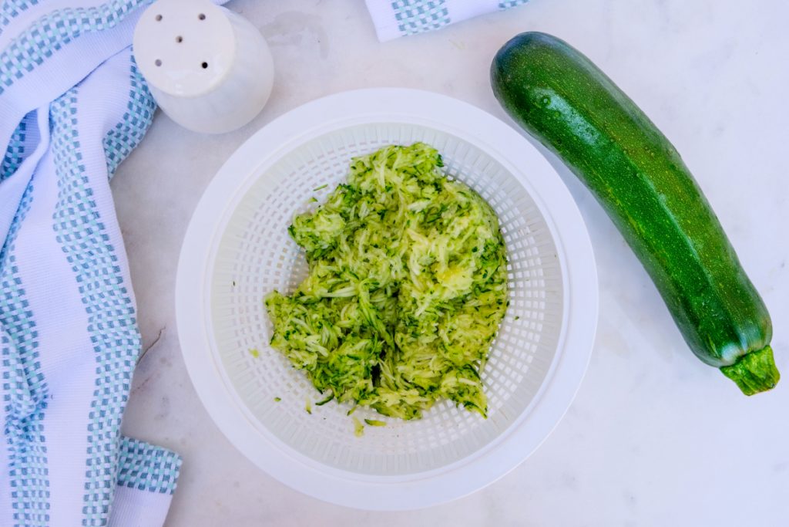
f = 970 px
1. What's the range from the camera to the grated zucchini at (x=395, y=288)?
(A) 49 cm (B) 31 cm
A
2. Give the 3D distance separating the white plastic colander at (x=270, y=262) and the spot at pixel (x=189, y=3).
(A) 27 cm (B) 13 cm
B
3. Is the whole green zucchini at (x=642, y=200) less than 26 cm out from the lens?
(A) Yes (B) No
B
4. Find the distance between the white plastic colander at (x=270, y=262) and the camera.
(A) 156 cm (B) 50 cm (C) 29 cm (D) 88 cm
B
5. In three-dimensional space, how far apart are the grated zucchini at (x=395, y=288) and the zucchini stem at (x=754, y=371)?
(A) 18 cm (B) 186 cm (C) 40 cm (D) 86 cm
A
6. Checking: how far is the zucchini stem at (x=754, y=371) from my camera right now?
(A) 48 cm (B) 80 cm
A
